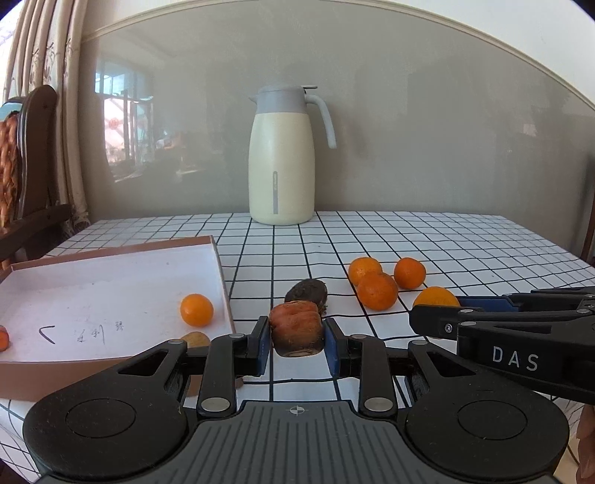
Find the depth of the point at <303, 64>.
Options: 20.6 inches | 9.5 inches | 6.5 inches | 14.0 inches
20.6 inches
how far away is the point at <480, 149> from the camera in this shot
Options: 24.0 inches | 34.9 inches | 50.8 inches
24.0 inches
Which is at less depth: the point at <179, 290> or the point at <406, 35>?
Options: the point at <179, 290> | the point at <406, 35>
the point at <179, 290>
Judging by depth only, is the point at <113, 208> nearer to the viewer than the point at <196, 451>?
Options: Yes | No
No
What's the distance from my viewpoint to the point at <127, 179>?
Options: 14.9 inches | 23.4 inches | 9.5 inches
23.4 inches
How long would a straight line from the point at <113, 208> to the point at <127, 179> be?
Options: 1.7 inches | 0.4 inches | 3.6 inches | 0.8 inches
3.6 inches
